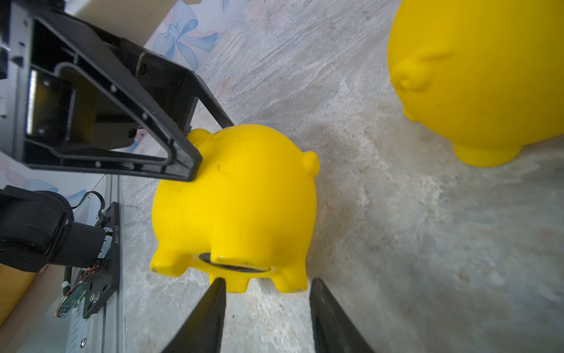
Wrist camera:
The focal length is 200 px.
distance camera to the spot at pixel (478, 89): 0.081 m.
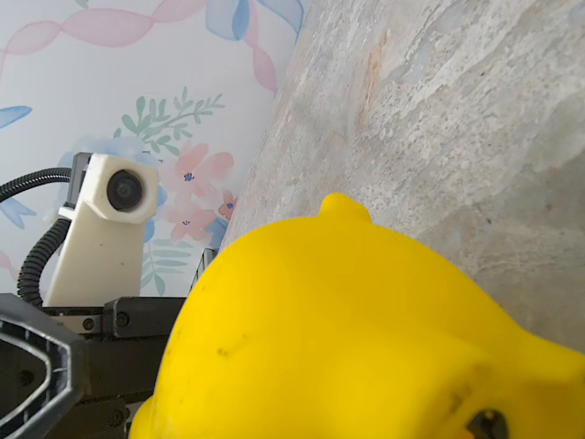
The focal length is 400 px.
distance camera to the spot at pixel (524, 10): 0.157 m.
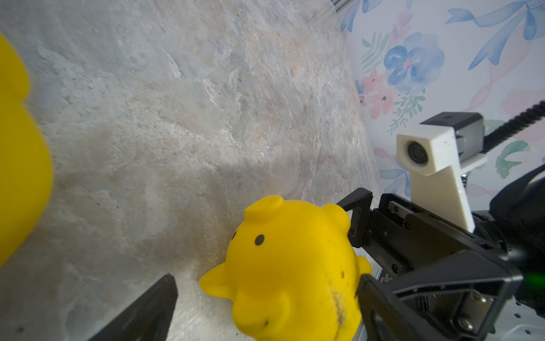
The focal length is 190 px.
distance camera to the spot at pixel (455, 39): 0.485 m.
